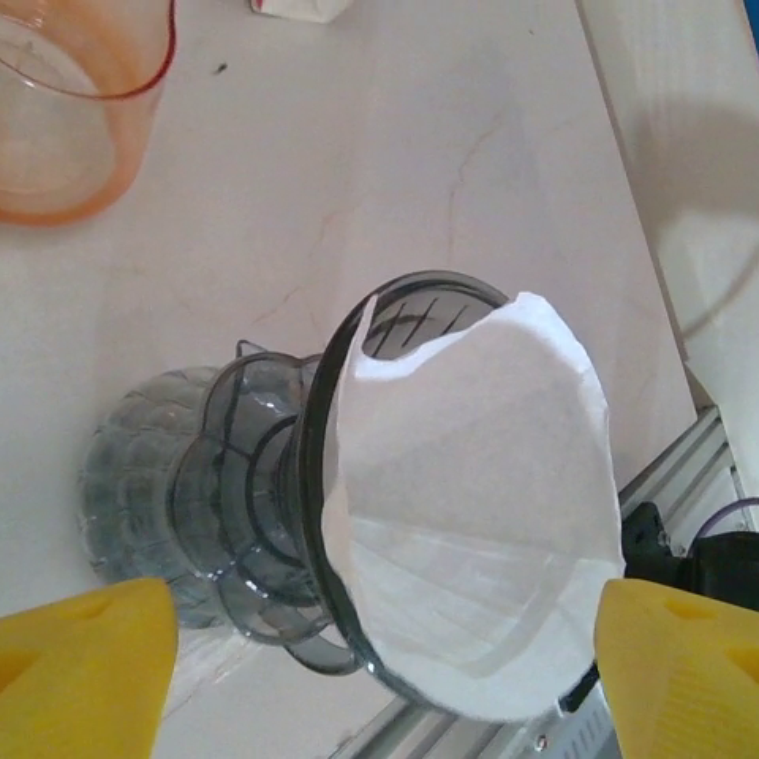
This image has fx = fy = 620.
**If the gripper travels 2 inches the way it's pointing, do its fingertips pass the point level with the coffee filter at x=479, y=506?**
No.

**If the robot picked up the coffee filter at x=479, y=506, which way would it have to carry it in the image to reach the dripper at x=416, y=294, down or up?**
Up.

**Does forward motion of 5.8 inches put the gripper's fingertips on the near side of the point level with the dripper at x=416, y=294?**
No.

